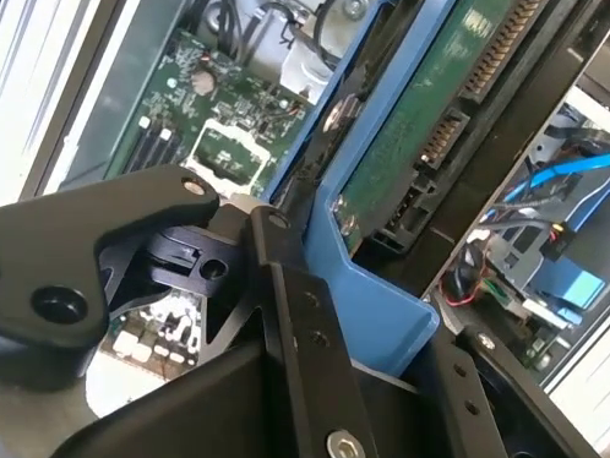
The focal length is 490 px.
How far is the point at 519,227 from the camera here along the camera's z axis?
41.0 cm

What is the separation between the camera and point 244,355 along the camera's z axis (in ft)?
0.274

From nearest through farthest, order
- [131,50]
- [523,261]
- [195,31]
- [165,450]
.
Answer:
[165,450] < [131,50] < [523,261] < [195,31]

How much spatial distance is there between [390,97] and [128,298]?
0.277 feet

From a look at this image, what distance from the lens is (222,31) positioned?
1.476 feet

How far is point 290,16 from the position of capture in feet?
1.314

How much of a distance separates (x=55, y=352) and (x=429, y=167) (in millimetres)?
88

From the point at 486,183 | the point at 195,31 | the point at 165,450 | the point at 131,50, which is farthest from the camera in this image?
the point at 195,31

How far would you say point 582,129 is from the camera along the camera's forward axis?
0.356 metres

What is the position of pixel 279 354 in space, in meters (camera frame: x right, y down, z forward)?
(-0.004, 0.020, 0.078)

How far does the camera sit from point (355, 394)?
0.246 feet

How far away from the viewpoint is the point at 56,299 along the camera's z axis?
0.231 feet

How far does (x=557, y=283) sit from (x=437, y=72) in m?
0.325

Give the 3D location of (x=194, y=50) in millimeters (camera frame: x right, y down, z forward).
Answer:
(-100, -162, 444)

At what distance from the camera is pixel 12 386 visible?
0.064 metres

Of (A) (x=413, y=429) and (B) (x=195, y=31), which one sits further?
(B) (x=195, y=31)

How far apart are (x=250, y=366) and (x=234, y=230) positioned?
0.043 meters

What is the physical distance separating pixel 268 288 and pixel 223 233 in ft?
0.086

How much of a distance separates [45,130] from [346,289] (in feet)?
0.919

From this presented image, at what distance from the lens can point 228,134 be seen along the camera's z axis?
46.1 centimetres

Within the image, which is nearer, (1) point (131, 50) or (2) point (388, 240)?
(2) point (388, 240)

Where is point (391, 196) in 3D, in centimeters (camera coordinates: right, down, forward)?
(2.1, -0.8, 12.0)

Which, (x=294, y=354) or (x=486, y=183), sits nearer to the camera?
(x=294, y=354)
